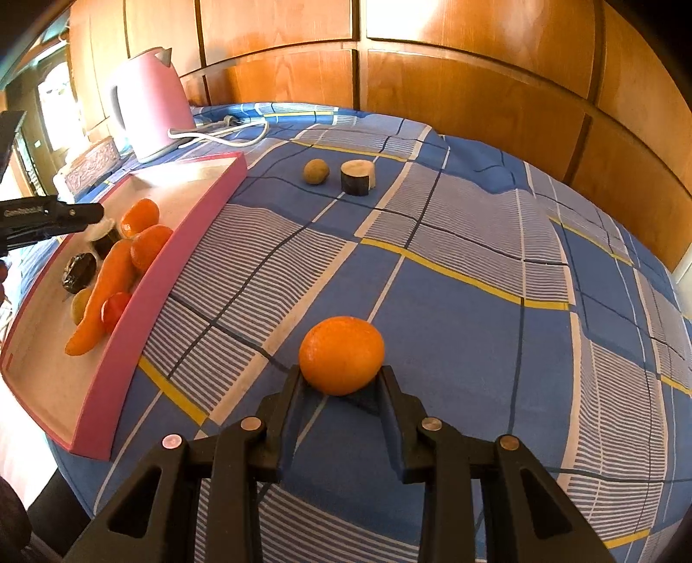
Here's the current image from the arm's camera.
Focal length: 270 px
In a mirror-image copy of the picture, is the carrot farther left than the orange at (342, 351)?
Answer:
no
From the camera's view, is the claim 'the red tomato at (111, 311) is not left of the orange at (342, 351)' mistaken?
Answer:
yes
Would a gripper starting at the right edge of the image have more or less risk of hitting the red tomato at (111, 311) than one at the left edge?
Answer:
less
